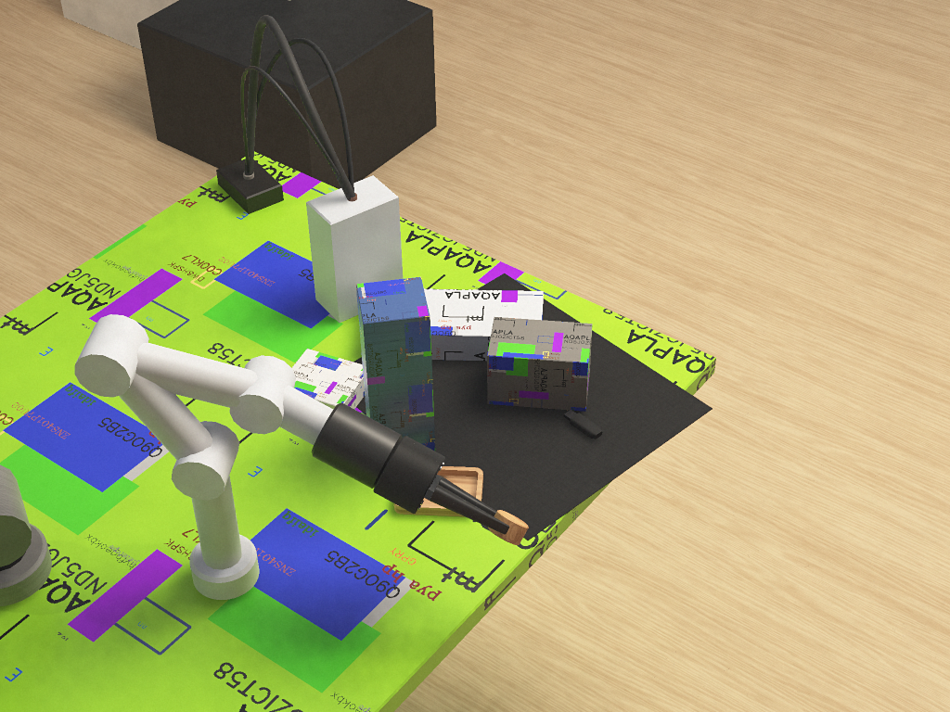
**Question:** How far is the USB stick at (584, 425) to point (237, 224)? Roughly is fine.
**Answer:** 0.6 m

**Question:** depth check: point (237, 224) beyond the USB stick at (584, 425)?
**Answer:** Yes

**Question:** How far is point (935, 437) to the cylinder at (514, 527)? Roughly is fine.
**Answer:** 1.4 m

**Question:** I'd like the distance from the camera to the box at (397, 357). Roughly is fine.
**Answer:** 1.7 m

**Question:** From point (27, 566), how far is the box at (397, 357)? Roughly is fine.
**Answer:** 0.4 m

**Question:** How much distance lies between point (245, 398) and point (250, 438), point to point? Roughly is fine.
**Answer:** 0.3 m

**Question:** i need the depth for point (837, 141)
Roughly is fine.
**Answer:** 3.4 m

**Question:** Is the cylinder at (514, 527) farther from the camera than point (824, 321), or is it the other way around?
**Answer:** Point (824, 321)

